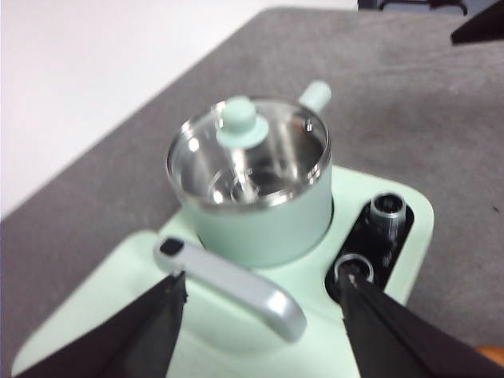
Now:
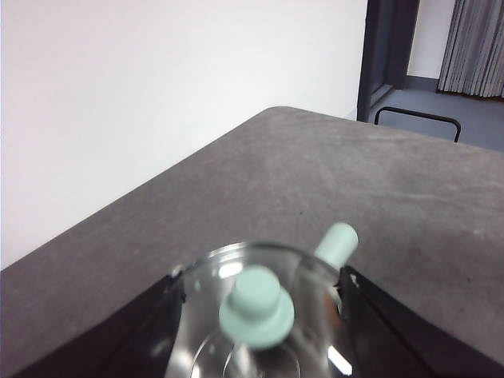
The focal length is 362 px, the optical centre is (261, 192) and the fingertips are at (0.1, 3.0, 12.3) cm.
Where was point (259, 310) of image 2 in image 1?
[240, 122]
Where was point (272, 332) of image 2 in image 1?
[253, 138]
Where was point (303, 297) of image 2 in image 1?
[283, 132]
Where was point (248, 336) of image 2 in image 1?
[236, 142]
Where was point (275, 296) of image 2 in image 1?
[251, 113]
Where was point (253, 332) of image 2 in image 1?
[239, 139]
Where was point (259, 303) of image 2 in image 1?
[240, 118]
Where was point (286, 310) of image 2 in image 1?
[262, 126]
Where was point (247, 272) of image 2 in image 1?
[231, 102]
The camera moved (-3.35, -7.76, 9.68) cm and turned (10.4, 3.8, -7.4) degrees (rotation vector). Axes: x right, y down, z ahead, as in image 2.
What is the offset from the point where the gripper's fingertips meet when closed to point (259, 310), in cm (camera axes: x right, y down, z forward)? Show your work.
Same point in image 1: (240, 122)
Lens distortion: small
Without the rotation = (240, 122) rotated by (-10.4, -3.8, 7.4) degrees = (221, 185)
Parallax in y = 185 - 310 = -125 px
Pixels from centre = 185 - 192 = -7 px
Depth = (focal length * move down - pixels from centre * move ahead) / parallax = (362 * (-7.76) - (-7) * 9.68) / (-125) = (-2809.12 - (-67.76)) / (-125) = -2741.36 / (-125) = 21.9 cm
Right of the camera = (x - centre x) * depth / focal length = (259 - 261) * 21.9 / 362 = -0.1 cm
Down from the camera = (y - centre y) * depth / focal length = (310 - 192) * 21.9 / 362 = 7.1 cm
From the fingertips = (right, down, depth) - fingertips = (-0.1, 7.1, 21.9) - (0.1, 3.0, 12.3) = (-0.2, 4.1, 9.6) cm
If I closed now, would that point be between the fingertips? no
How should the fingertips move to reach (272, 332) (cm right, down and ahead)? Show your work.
Same point in image 1: (253, 138)
Lens distortion: small
Without the rotation = (253, 138) rotated by (-10.4, -3.8, 7.4) degrees = (232, 202)
Parallax in y = 202 - 332 = -130 px
Pixels from centre = 202 - 192 = 10 px
Depth = (focal length * move down - pixels from centre * move ahead) / parallax = (362 * (-7.76) - 10 * 9.68) / (-130) = (-2809.12 - 96.8) / (-130) = -2905.92 / (-130) = 22.4 cm
Right of the camera = (x - centre x) * depth / focal length = (272 - 261) * 22.4 / 362 = 0.7 cm
Down from the camera = (y - centre y) * depth / focal length = (332 - 192) * 22.4 / 362 = 8.7 cm
From the fingertips = (right, down, depth) - fingertips = (0.7, 8.7, 22.4) - (0.1, 3.0, 12.3) = (0.6, 5.7, 10.1) cm
If I closed now, would that point be between the fingertips? no
